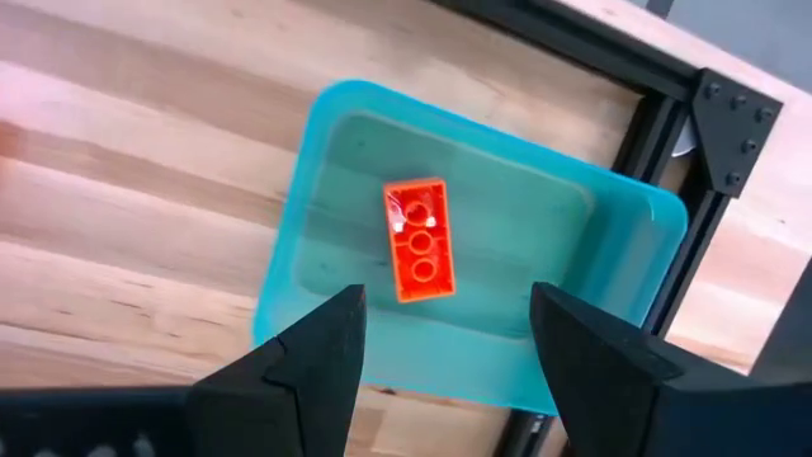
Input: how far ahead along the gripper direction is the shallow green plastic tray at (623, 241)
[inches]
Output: 4.9 inches
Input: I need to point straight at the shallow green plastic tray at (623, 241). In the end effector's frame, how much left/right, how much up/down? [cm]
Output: 11.1 centimetres to the right, then 3.5 centimetres down
